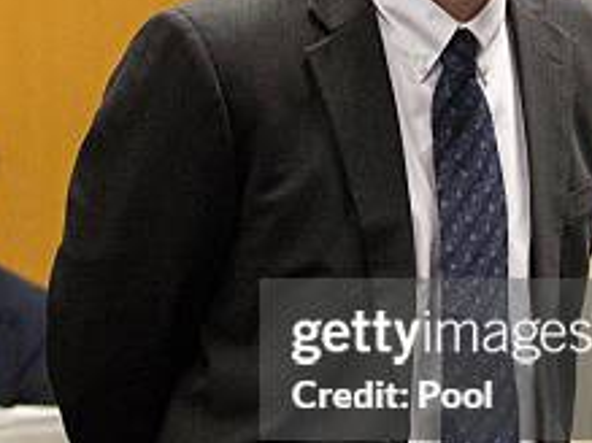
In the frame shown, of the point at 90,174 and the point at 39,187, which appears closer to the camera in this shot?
the point at 90,174

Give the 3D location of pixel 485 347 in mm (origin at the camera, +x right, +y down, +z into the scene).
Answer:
(163, 108, 4433)

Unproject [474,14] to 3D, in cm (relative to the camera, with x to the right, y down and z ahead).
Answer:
(16, -18, 449)

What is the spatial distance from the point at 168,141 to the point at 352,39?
7.4 inches

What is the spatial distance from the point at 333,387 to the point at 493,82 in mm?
375

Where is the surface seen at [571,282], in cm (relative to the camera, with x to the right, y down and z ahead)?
(25, 5, 461)

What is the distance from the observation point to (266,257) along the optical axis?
171 inches

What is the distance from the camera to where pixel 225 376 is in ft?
14.3

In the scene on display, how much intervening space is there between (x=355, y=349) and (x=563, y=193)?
335 millimetres

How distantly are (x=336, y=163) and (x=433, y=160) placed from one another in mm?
106

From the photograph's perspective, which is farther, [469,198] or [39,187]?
[39,187]

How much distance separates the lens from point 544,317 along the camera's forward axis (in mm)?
4460

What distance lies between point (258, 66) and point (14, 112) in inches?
234

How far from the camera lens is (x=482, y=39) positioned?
449cm

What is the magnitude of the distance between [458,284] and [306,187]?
0.54ft

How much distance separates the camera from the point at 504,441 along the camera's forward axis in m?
4.38

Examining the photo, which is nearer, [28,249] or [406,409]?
[406,409]

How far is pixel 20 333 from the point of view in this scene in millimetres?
8888

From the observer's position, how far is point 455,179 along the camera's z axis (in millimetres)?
4392

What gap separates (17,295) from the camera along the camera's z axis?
8964mm

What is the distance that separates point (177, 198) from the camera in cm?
436
